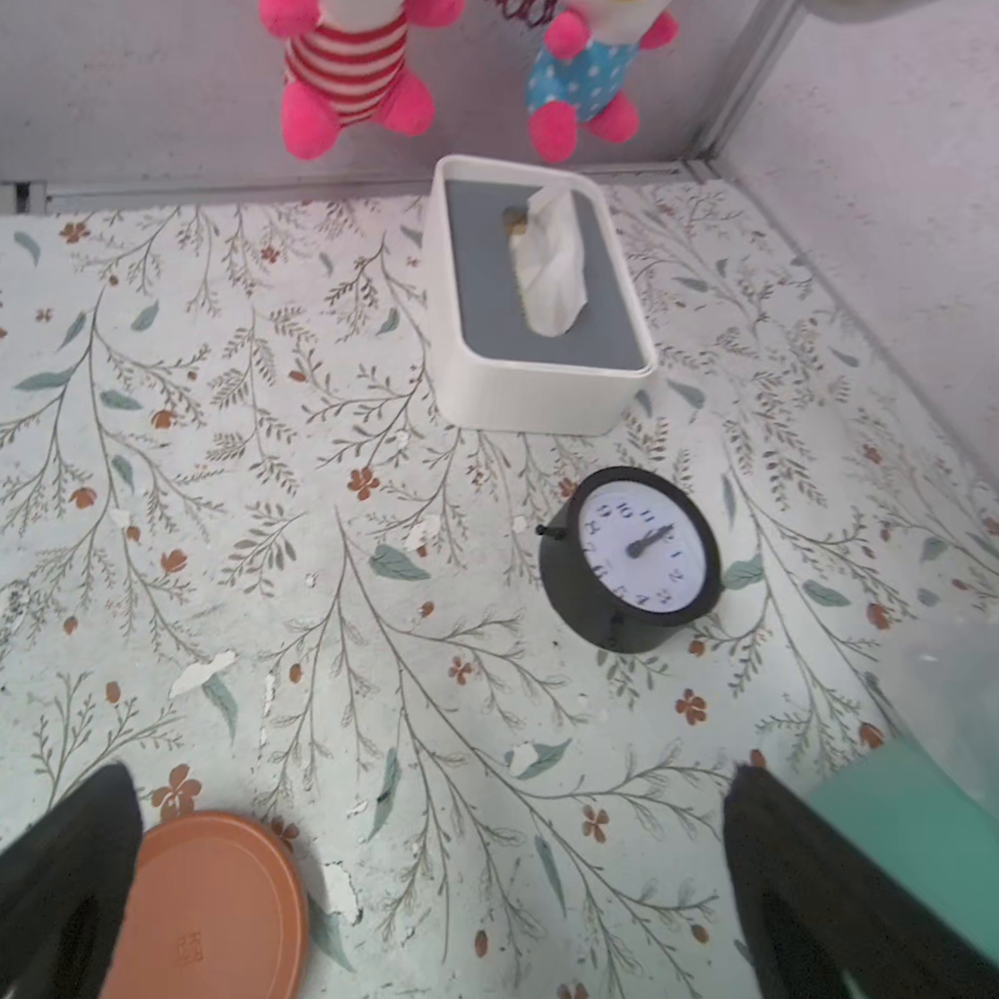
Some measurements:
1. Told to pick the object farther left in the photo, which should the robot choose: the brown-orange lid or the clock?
the brown-orange lid
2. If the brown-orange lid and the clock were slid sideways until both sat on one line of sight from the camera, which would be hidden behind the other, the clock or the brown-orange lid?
the clock
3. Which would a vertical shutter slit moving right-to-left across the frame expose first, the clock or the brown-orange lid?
the clock
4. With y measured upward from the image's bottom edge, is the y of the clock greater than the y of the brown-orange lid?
yes
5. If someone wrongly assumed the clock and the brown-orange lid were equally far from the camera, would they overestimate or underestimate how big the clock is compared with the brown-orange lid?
underestimate
